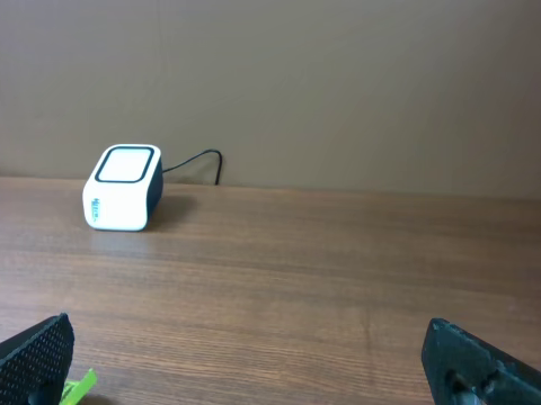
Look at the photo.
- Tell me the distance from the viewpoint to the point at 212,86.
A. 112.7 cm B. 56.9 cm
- B
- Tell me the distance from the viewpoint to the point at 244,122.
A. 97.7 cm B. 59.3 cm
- B
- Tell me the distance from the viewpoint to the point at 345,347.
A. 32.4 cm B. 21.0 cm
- A
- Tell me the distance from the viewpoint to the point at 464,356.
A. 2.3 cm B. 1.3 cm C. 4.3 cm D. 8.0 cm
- D
